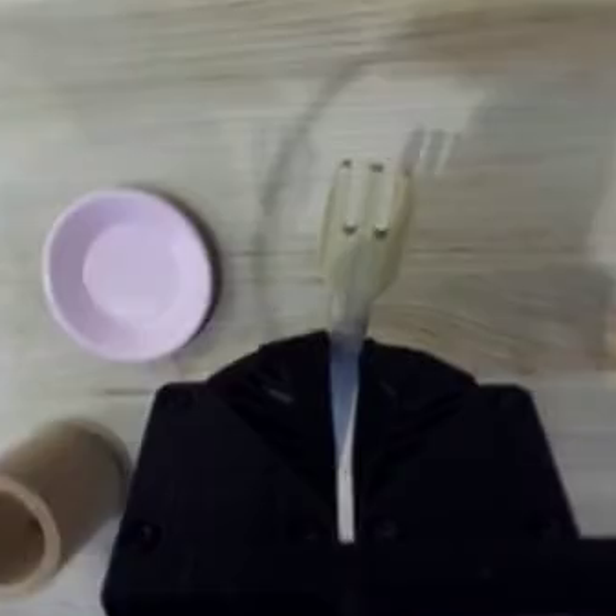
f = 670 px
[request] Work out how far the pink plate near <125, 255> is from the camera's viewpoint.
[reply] Maybe 0.304m.
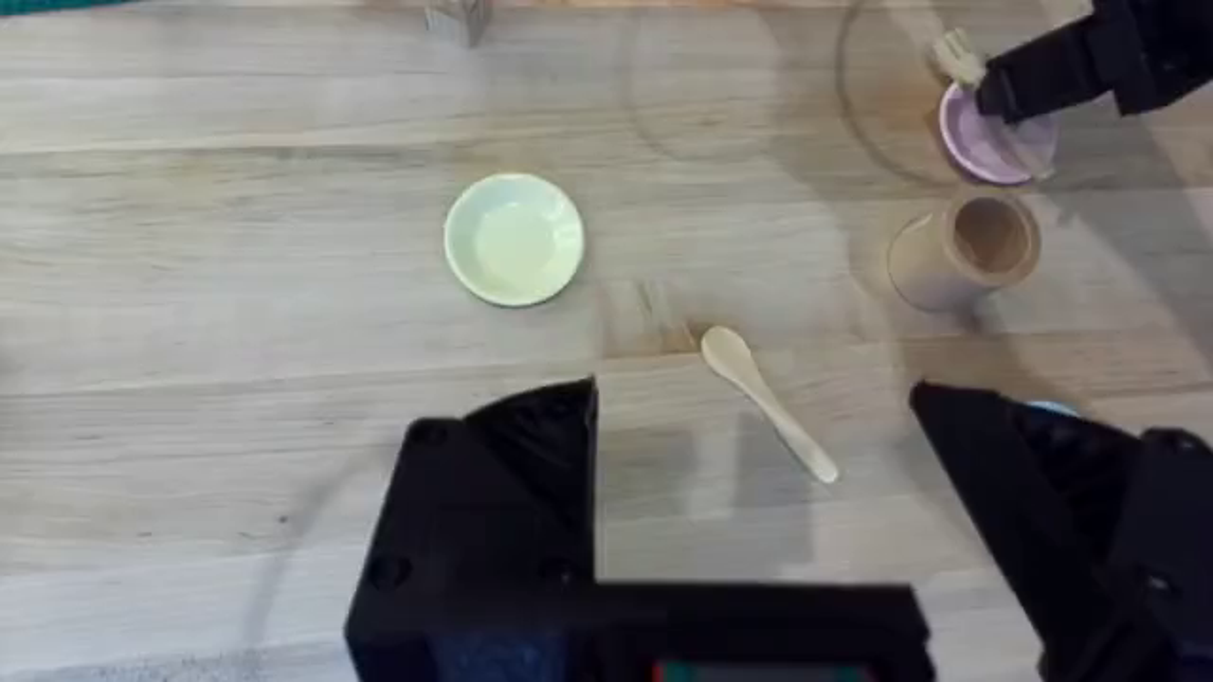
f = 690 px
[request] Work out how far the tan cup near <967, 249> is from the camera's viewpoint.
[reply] Maybe 0.407m.
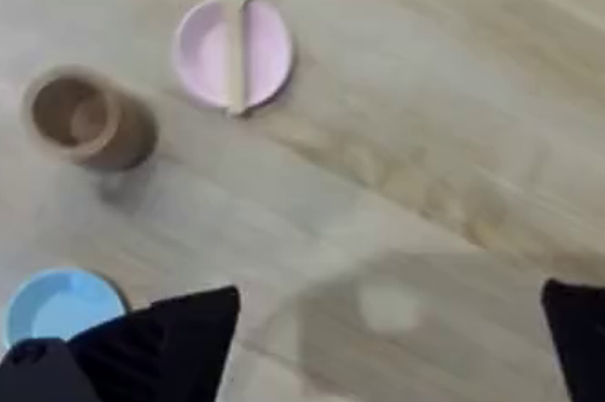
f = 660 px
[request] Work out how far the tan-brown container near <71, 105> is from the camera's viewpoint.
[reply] Maybe 0.427m.
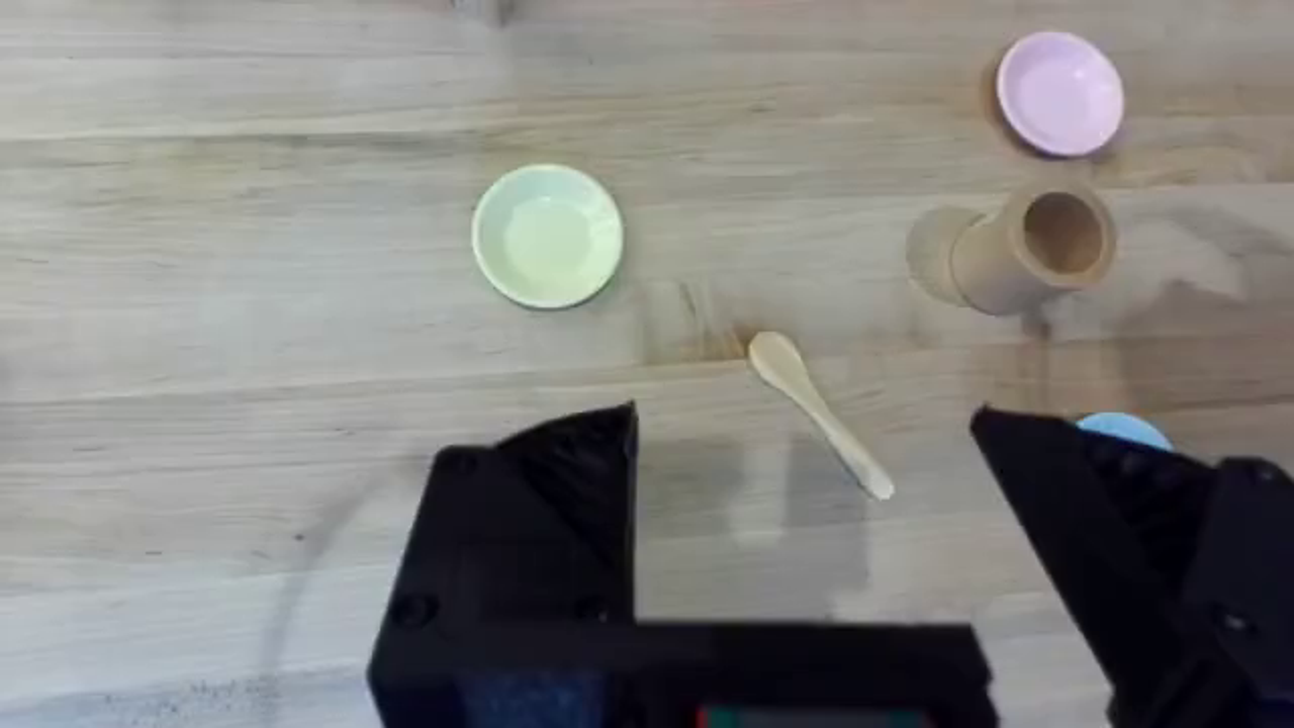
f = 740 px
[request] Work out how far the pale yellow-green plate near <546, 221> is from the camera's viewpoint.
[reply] Maybe 0.400m.
